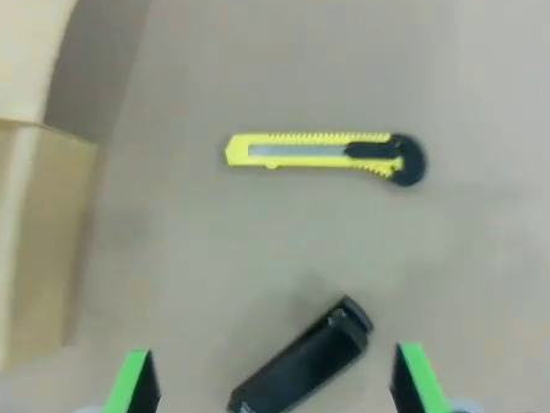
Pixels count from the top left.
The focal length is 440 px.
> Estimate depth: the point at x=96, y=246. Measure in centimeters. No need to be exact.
The point at x=96, y=246 sits about 35 cm away.
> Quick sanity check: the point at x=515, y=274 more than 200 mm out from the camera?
yes
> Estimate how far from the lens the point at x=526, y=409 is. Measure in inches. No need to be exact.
It's 12 in away.
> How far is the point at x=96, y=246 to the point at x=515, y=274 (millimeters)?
~336 mm
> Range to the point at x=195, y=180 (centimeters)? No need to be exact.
34 cm, roughly.
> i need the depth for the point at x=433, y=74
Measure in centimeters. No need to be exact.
I'd say 32 cm.
